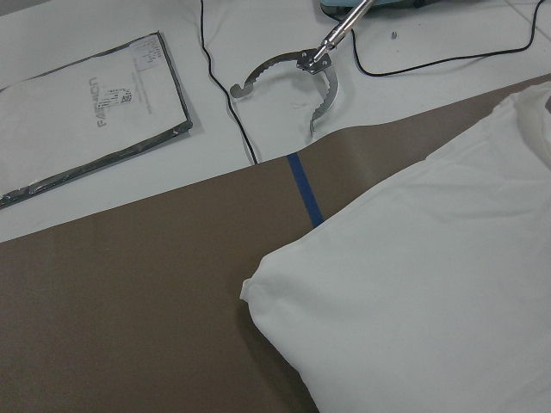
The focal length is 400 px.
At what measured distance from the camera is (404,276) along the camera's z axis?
0.295 metres

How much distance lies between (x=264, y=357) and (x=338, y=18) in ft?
1.839

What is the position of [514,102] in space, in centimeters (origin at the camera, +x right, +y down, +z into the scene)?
(21.1, -9.4, 35.4)

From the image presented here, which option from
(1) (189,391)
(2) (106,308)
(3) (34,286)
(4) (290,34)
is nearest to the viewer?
(1) (189,391)

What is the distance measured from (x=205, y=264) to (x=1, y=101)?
0.566 metres

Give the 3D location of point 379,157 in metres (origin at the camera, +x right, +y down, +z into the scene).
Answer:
(0.091, -0.045, 0.354)

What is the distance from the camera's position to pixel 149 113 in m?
0.590

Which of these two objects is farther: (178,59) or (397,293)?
(178,59)

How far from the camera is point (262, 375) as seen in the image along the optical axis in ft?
0.898

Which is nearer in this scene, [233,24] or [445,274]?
[445,274]

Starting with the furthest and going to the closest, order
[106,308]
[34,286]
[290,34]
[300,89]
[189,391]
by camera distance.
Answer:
1. [290,34]
2. [300,89]
3. [34,286]
4. [106,308]
5. [189,391]

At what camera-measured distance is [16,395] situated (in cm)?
29.1

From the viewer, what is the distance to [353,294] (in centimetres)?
29.1

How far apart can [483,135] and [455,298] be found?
6.08 inches

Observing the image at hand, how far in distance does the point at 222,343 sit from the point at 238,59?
47.9cm

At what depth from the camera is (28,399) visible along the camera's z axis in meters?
0.288

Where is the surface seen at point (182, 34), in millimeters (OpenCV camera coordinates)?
(-161, -301, 692)

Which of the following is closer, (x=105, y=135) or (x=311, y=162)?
(x=311, y=162)

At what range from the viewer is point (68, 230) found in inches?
14.38

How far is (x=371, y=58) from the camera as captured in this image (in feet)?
1.922

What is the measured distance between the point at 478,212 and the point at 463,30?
1.319 ft

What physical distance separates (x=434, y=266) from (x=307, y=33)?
1.571 ft

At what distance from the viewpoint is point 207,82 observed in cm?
61.4
